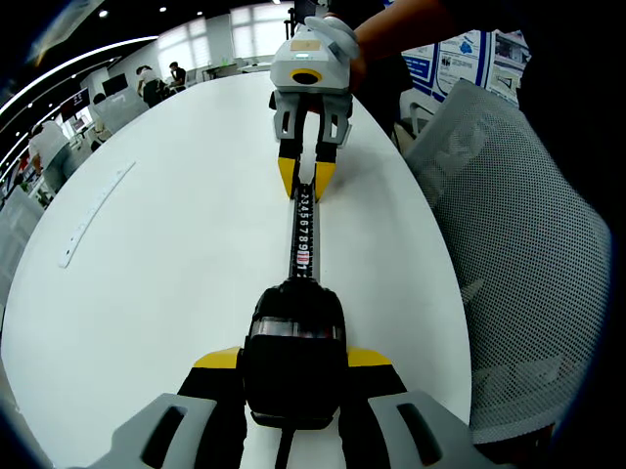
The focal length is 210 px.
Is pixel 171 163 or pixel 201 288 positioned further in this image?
pixel 171 163

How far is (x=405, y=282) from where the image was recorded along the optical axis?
180mm

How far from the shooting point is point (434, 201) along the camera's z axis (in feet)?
0.854

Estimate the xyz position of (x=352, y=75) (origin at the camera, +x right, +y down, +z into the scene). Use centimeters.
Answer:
(5.6, -19.3, 16.7)

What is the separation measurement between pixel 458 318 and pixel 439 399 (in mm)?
82

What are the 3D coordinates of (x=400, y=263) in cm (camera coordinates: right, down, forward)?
(9.9, 1.5, 19.2)

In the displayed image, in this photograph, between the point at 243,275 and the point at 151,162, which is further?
the point at 151,162

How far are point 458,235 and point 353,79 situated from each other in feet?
0.756

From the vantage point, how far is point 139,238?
0.705 feet

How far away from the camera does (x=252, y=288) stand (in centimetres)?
17.9

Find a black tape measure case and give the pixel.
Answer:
[294,342]

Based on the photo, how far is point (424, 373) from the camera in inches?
5.10

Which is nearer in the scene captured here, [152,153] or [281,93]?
[281,93]

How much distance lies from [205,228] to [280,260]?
3.94 inches

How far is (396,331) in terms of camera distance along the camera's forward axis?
15.4 centimetres

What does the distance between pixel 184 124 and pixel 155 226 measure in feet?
1.428

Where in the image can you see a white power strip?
[93, 209]

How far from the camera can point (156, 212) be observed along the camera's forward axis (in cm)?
24.1

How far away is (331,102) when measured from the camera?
0.595 ft
